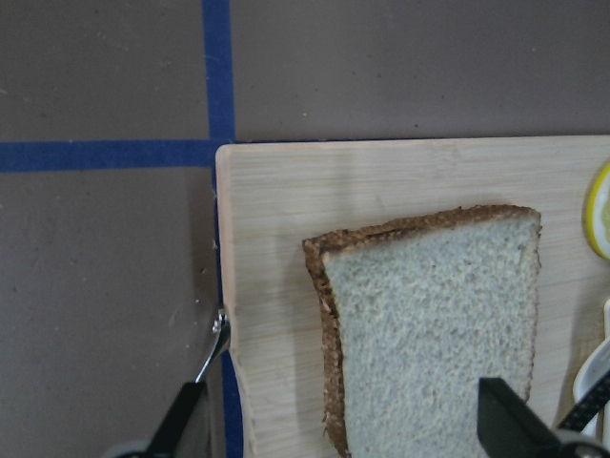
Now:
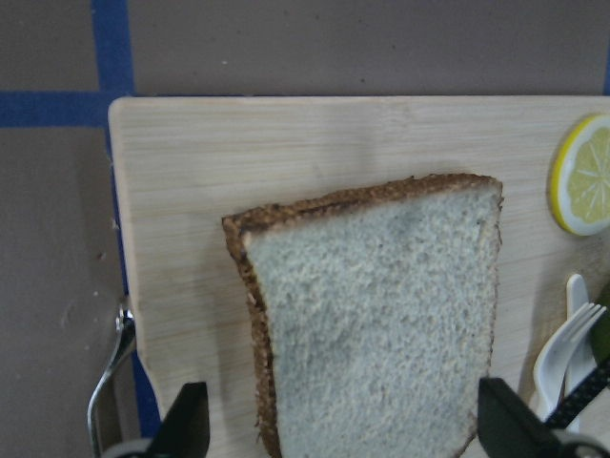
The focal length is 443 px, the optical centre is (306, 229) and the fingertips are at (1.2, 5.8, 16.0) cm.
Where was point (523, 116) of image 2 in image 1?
[559, 154]
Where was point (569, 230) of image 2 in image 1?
[604, 256]
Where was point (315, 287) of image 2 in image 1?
[378, 300]
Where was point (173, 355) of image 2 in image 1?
[260, 354]
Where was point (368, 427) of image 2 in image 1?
[421, 428]
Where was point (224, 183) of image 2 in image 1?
[305, 212]
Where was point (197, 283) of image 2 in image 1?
[281, 294]
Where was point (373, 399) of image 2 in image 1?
[426, 402]
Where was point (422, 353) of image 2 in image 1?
[469, 363]
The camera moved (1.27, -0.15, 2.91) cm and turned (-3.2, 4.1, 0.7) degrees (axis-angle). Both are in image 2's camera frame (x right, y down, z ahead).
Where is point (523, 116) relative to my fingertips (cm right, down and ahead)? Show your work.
Match in image 1: (559, 154)
Lens distortion: small, but the point shifts too little to triangulate reliably
Depth by eye: about 19.1 cm
Right of the camera = (x - centre x) * depth / focal length = (523 - 306) * 19.1 / 443 = 9.4 cm
Down from the camera = (y - centre y) * depth / focal length = (116 - 229) * 19.1 / 443 = -4.9 cm
From the fingertips = (right, down, depth) - fingertips = (9.4, -4.9, 19.1) - (1.2, 5.8, 16.0) = (8.2, -10.7, 3.1) cm
If I closed now, would that point be between the fingertips? no
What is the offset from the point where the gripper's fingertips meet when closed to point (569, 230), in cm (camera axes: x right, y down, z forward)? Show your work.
Match in image 1: (604, 256)
Lens distortion: small
Corrected for the turn = (604, 256) rotated by (3.2, -4.1, -0.7) degrees = (560, 227)
Disparity in x = 560 - 569 = -9 px, too small to triangulate
Depth by eye: about 21.7 cm
Right of the camera = (x - centre x) * depth / focal length = (569 - 306) * 21.7 / 443 = 12.9 cm
Down from the camera = (y - centre y) * depth / focal length = (230 - 229) * 21.7 / 443 = 0.0 cm
From the fingertips = (right, down, depth) - fingertips = (12.9, 0.0, 21.7) - (1.2, 5.8, 16.0) = (11.7, -5.8, 5.7) cm
If I closed now, would that point be between the fingertips? no
